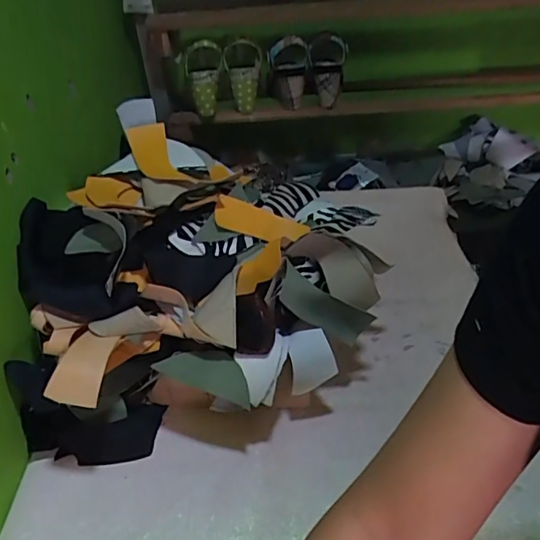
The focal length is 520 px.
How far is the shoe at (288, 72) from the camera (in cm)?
105.6
